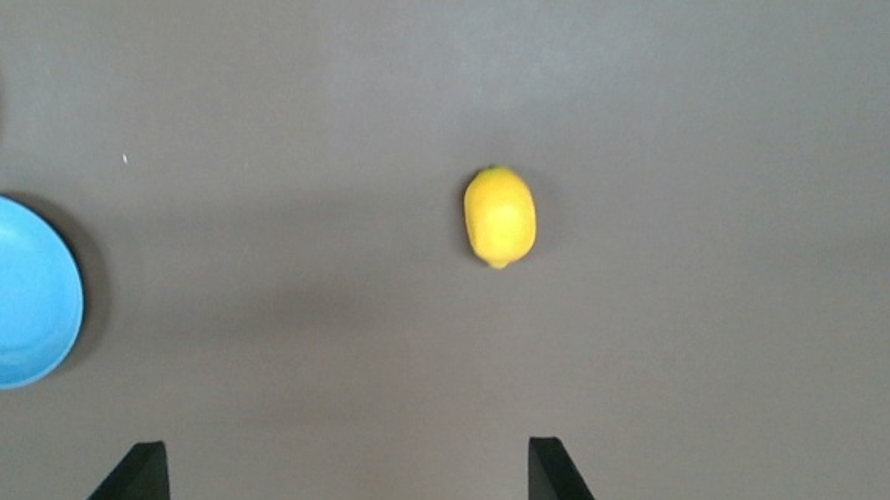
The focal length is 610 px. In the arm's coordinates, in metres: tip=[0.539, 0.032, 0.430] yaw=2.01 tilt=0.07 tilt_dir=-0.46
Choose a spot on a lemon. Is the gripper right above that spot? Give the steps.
Lemon: at (499, 197)
Where the gripper would land: (399, 217)
Gap right in the image ≈ 0.088 m
Gap up in the image ≈ 0.024 m
Image right, in the arm's axes = (cos(yaw), sin(yaw)) = (cos(2.01), sin(2.01)) = (-0.425, 0.905)
Image up, in the arm's axes = (-sin(yaw), cos(yaw)) = (-0.905, -0.425)
Move = gap right × image right + gap up × image up = 0.088 × (-0.425, 0.905) + 0.024 × (-0.905, -0.425) = (-0.059, 0.069) m
New position = tip + move = (0.539, 0.032) + (-0.059, 0.069) = (0.480, 0.101) m
Distance to move = √((-0.059)² + 0.069²) = 0.091 m
Lined up (within 0.02 m)? 0.091 ≥ 0.02, so no
